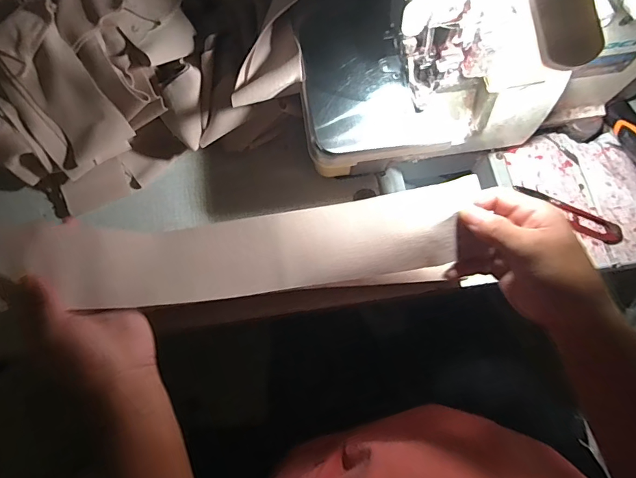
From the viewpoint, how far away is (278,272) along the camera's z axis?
0.349 meters

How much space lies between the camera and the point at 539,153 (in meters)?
0.449

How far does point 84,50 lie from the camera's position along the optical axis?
0.366 m

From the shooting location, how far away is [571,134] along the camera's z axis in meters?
0.463

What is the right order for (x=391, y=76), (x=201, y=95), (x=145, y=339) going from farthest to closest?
(x=201, y=95) > (x=391, y=76) > (x=145, y=339)

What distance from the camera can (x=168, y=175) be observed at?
0.441 m

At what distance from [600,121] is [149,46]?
46.6 cm

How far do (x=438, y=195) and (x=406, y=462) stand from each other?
0.233 m

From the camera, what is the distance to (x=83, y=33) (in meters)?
0.367

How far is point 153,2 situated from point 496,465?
50.4cm

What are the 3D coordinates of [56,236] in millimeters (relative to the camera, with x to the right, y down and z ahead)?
(-204, -3, 318)

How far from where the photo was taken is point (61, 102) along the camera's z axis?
384 millimetres

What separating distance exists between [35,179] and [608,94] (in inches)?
23.37

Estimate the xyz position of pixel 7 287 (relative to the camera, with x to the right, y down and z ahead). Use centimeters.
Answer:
(-22.4, 3.3, 29.4)

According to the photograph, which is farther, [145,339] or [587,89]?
[587,89]

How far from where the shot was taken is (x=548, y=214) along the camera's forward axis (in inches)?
11.87

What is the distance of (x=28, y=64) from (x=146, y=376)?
305 mm

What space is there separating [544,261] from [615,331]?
0.201 ft

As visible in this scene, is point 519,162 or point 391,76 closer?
point 391,76

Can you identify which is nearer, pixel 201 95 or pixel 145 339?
pixel 145 339

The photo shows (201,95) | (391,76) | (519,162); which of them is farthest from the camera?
(519,162)

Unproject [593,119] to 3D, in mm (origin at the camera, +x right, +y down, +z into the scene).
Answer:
(293, -130, 459)

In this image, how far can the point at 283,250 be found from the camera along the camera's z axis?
350 mm
